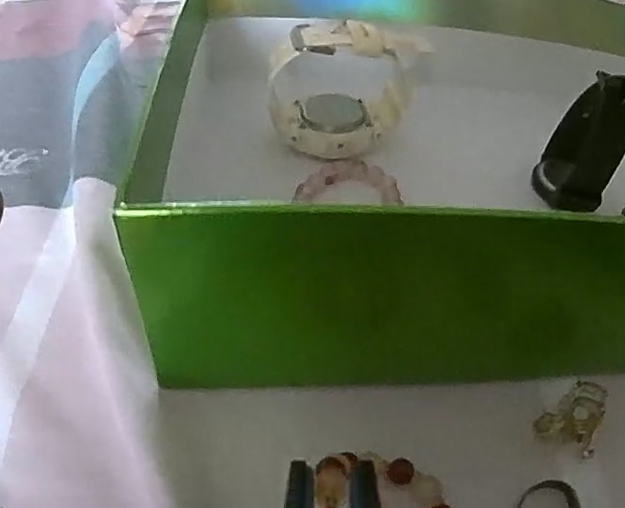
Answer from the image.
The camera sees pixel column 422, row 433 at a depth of 17 cm.
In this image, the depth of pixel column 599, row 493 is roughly 16 cm.
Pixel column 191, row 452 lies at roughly 16 cm from the camera.
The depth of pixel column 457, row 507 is 16 cm.
